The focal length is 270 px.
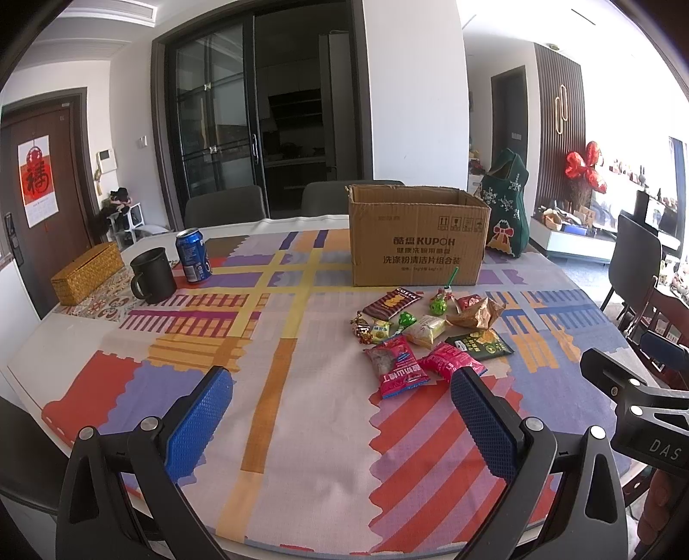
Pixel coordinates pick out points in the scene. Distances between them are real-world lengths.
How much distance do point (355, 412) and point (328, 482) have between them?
0.08m

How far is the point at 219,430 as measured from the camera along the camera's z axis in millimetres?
231

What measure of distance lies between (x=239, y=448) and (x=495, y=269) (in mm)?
547

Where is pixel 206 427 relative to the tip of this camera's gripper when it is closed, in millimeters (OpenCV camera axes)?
(-49, 14, -52)

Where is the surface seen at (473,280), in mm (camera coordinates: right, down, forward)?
(238, -23, 435)

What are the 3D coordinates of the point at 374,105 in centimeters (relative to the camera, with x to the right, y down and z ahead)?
(18.7, -106.4, 122.1)

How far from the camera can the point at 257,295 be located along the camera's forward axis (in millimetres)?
454

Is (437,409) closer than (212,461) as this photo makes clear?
No

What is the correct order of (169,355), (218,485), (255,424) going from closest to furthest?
(218,485)
(255,424)
(169,355)

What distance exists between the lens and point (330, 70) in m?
1.28

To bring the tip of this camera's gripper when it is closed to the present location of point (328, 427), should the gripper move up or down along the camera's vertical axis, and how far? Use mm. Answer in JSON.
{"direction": "down", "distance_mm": 98}

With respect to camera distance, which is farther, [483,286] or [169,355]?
[483,286]

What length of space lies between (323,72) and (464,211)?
5.496ft

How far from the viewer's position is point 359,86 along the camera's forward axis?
1.16 meters

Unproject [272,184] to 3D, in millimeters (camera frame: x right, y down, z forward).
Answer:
(-948, -1488, 3335)

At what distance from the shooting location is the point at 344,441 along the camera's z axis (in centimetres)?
22.4

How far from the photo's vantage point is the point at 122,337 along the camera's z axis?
1.176 ft

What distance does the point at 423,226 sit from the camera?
38.6cm

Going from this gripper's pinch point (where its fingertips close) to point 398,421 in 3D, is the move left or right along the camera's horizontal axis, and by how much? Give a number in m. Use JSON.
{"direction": "right", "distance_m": 0.057}

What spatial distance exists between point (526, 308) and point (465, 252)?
0.489ft

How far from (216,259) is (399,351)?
0.52 m

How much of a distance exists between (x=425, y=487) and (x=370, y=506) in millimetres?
51

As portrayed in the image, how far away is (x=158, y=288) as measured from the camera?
0.45m

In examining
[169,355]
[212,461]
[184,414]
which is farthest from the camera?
[169,355]

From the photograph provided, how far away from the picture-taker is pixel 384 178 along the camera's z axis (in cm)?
145.7

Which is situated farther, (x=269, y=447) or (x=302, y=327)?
(x=302, y=327)

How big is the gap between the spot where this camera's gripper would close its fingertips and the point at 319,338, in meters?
0.23
